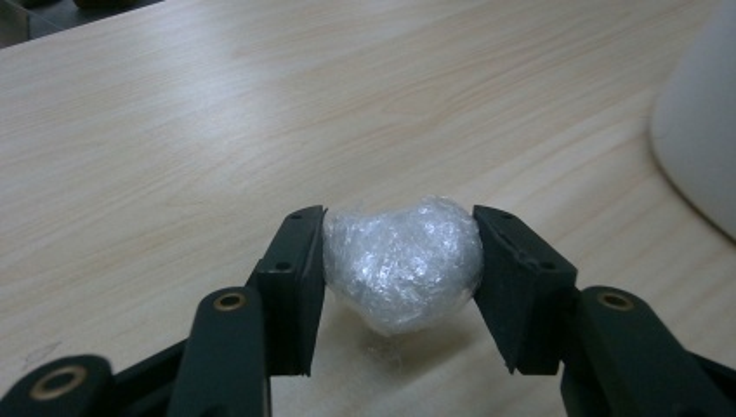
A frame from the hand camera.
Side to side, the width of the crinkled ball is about 0.036 meters.
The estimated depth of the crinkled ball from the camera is 0.083 meters.
